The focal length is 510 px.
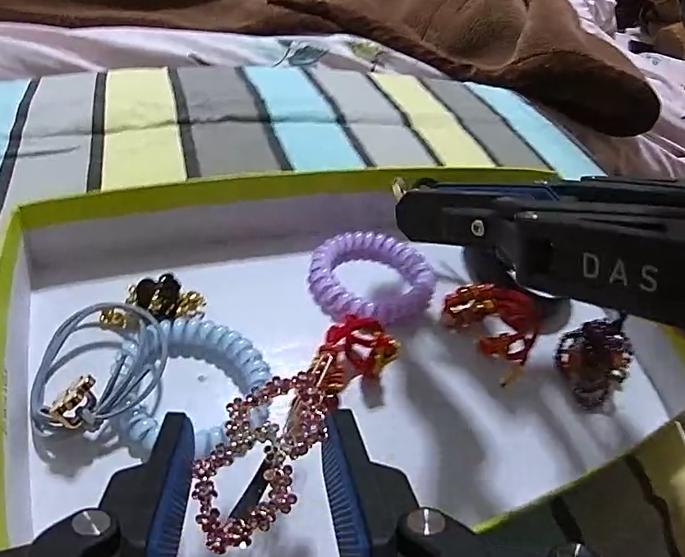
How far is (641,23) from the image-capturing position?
4.115 feet

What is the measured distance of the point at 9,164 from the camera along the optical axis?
0.746 feet

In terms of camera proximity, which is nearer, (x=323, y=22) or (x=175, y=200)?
(x=175, y=200)

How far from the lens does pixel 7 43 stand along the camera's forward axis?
406 mm

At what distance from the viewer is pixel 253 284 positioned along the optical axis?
202 mm

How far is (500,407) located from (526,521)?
0.152 feet

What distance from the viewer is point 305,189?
216 mm

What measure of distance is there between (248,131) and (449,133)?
0.487 ft

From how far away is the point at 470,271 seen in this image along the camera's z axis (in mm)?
239

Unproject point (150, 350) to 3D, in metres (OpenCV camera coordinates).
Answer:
(-0.065, 0.025, 0.164)

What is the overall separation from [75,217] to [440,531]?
0.171 metres

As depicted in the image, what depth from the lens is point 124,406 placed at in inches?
5.53

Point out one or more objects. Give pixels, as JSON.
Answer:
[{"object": "pink beaded bracelet", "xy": [247, 471]}, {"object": "purple coil tie", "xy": [372, 276]}, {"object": "light blue coil tie", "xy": [181, 364]}]

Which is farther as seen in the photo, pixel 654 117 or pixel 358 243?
pixel 654 117

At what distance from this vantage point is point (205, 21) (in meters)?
0.579

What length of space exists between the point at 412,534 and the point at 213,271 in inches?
5.86

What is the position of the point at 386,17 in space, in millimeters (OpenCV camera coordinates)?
(68, -336, 594)

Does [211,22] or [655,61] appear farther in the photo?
[655,61]
